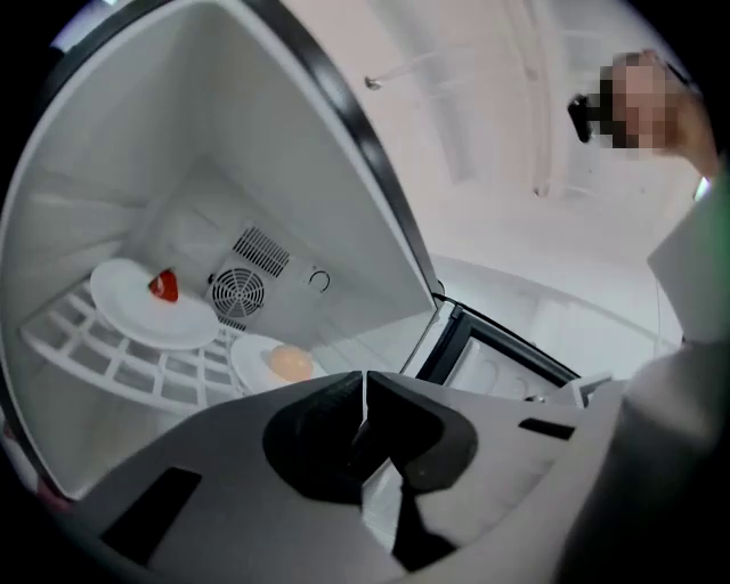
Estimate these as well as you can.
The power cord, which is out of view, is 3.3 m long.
Need depth of the point at column 243, row 311 from the camera. Give it in metres.
0.241
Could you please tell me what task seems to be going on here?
Handling food in a mini fridge
Give the depth of the egg at column 290, row 363 relative to the camera. Give it in metres.
0.190
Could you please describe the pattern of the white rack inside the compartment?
A grid with open gaps
How far apart are the point at column 243, row 311 and the egg at column 290, row 363 in real space, point to point, in metres?
0.127
how much further back is the plate at column 246, row 356 compared to the point at column 325, row 164
Give it in metres.
0.087
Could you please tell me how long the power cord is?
3.3 m
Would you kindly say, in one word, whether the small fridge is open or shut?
Open
